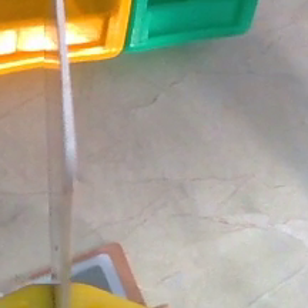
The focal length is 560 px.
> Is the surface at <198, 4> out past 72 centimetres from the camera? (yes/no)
no
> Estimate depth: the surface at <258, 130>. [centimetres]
That's 43 centimetres.
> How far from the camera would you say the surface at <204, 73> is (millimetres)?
The camera is 425 millimetres from the surface at <204, 73>.
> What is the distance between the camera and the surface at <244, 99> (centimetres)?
44 centimetres from the camera.
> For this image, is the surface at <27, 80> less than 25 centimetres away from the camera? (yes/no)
no
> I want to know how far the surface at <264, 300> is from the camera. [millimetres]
Looks like 378 millimetres.
